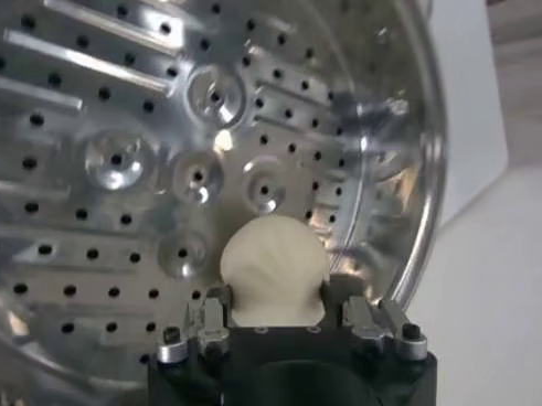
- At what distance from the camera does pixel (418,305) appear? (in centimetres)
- Approx. 51.7 centimetres.
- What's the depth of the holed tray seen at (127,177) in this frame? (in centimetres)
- Approx. 21.6 centimetres.
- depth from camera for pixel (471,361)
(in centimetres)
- Approx. 42.5 centimetres.
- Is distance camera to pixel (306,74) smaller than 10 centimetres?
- No.
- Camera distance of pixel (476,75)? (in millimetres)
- Approx. 599 millimetres.
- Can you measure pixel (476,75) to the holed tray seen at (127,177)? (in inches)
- Approx. 23.6 inches.
